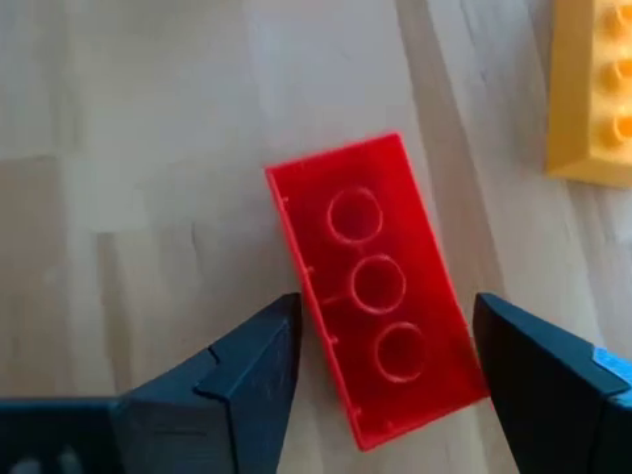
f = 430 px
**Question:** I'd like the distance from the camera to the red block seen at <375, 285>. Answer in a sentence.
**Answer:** It's about 95 millimeters away.

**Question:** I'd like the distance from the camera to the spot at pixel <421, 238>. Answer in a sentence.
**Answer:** It's about 95 millimeters away.

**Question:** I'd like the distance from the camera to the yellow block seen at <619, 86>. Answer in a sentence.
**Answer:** It's about 106 millimeters away.

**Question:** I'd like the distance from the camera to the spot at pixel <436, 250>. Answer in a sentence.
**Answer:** It's about 95 millimeters away.

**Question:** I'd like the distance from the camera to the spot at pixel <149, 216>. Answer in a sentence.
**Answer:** It's about 114 millimeters away.

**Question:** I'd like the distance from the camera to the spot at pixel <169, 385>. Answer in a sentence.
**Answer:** It's about 64 millimeters away.

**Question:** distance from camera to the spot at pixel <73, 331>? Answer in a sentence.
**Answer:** It's roughly 110 millimeters from the lens.

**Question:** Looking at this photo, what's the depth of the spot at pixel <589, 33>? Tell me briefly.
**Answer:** 113 millimeters, roughly.

